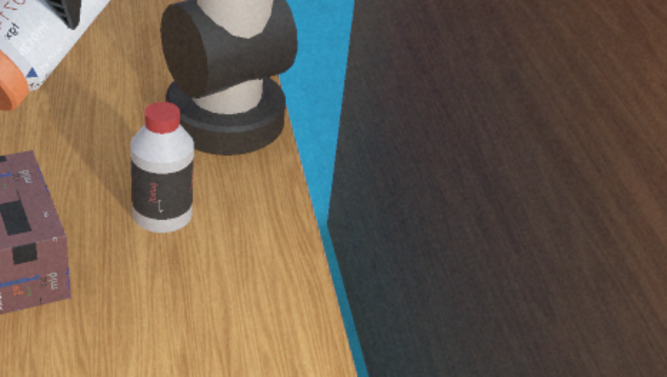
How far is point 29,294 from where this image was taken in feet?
2.77

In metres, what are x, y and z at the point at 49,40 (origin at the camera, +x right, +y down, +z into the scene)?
(-0.159, -0.082, 0.577)

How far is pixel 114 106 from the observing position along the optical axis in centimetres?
109.2

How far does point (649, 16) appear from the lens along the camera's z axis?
0.87m

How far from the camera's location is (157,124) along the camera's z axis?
88.6cm

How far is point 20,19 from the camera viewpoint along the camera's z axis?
565 millimetres

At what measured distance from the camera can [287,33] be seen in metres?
1.01

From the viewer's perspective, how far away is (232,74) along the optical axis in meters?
0.99

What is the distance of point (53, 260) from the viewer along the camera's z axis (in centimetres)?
83.4

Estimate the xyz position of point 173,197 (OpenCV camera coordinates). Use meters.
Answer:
(-0.141, 0.008, 0.923)

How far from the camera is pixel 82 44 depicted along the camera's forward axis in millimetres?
1182

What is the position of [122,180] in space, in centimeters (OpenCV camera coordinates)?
(-20.2, -0.7, 99.7)
